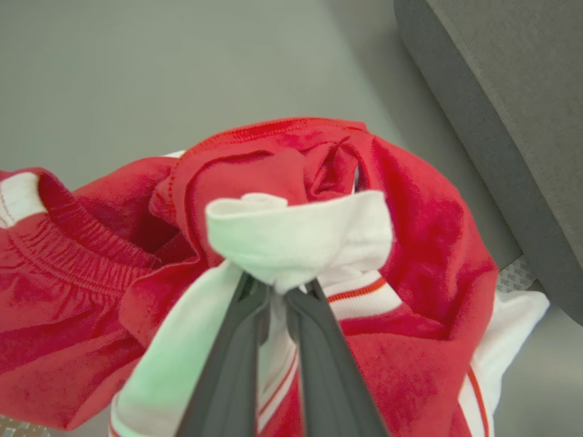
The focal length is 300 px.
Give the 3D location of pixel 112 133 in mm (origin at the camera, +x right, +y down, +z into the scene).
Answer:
(-212, -102, 340)

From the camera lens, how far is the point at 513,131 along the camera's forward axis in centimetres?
31.4

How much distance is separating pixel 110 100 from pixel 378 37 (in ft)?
1.226

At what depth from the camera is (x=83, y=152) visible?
1.061ft

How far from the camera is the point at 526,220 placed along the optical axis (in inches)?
13.10

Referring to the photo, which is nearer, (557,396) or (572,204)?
(572,204)

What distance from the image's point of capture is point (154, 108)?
14.40 inches

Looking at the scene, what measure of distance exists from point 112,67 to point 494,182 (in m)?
0.483

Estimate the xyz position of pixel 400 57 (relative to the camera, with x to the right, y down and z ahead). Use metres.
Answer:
(0.155, -0.230, 0.441)

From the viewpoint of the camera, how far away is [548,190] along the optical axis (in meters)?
0.305

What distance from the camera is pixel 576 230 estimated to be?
29.4cm

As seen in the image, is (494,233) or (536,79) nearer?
(536,79)

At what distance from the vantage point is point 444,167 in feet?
1.330

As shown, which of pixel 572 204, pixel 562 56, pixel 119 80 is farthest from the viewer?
pixel 119 80

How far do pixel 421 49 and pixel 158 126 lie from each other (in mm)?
330

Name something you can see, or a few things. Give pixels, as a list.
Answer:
- clothing (417, 242)

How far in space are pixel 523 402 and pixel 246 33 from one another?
638 mm

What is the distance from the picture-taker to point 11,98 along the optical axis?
316 millimetres
